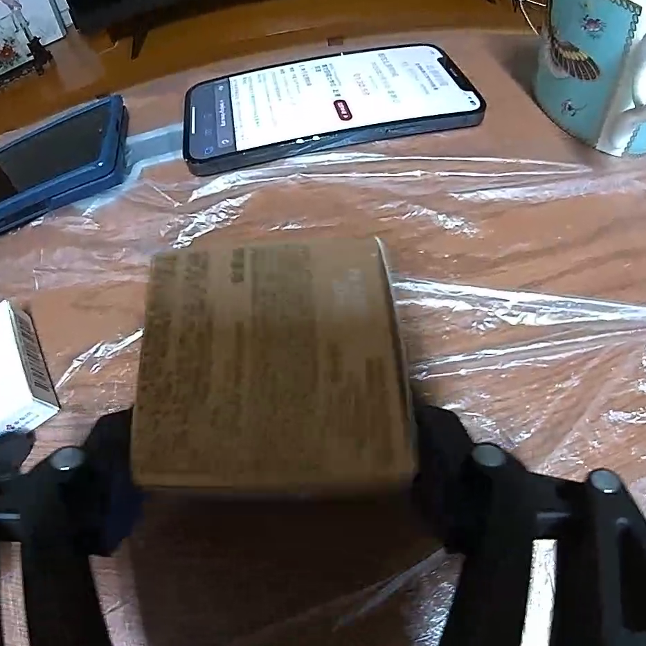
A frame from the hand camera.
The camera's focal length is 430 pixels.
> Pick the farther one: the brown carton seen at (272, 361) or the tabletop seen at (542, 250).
tabletop
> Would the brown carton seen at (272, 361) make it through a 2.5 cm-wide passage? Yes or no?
No.
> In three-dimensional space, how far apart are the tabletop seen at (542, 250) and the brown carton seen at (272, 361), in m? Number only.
0.116
